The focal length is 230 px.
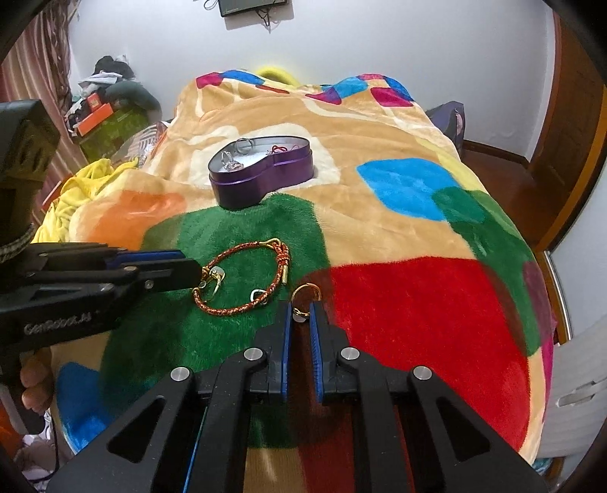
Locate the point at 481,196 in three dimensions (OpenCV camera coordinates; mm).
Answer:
(192, -57, 182)

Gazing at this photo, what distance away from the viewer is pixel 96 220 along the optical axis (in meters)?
0.167

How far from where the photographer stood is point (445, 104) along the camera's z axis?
977 millimetres

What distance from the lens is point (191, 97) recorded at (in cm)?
55.2

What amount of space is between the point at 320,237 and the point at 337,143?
0.159 m

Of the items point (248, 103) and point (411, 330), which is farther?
point (248, 103)

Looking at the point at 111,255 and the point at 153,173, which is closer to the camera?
the point at 111,255

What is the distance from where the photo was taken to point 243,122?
1.032 feet

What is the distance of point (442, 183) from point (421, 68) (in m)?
1.435

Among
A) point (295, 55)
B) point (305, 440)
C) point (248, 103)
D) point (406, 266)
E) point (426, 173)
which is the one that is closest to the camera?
point (305, 440)

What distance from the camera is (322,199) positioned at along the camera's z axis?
18.2cm

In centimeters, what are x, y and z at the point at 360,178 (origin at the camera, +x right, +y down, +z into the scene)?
(5.9, -6.7, 20.3)

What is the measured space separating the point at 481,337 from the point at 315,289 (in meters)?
0.104

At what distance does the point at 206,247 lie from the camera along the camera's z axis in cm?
16.8

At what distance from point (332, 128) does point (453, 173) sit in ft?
0.551

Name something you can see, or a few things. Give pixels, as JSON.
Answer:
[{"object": "gold hoop earring", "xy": [305, 298]}, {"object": "small silver ring", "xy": [258, 295]}]

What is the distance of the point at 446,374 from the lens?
0.290 ft

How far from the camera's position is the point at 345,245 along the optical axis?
14.4cm
